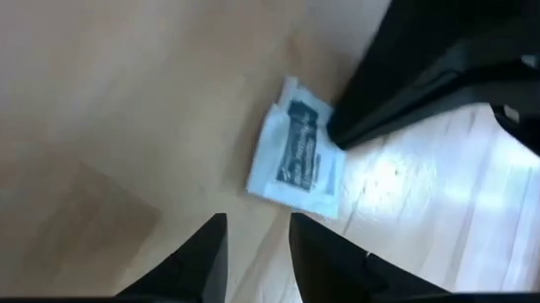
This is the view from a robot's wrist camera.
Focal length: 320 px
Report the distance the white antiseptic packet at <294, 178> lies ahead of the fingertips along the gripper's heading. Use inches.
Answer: 1.2
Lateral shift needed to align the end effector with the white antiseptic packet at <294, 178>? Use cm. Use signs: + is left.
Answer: -1.4
